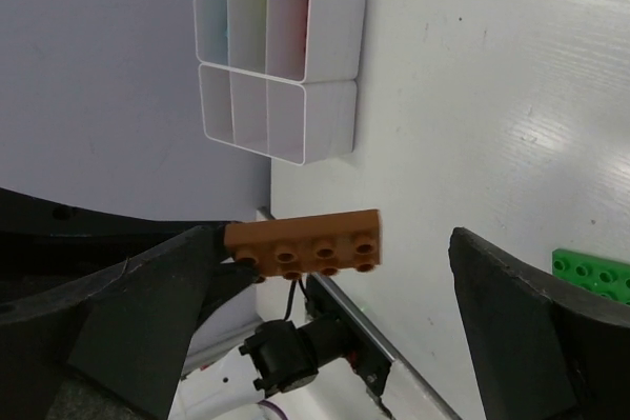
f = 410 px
Input: Compared with the brown lego located at 326,244, which side edge of the frame is the green brick located at 625,283 closer to, right or left?
Output: Right
Input: With x counting up from the image's left edge, would assigning the brown lego located at 326,244's x to the green brick located at 625,283 by mistake give an x that is too small or too large?
Output: Too small
Input: Suppose both were swapped for identical balls at the same spots. Which ball would appear tinier, the brown lego located at 326,244 or the green brick located at 625,283?
Output: The green brick
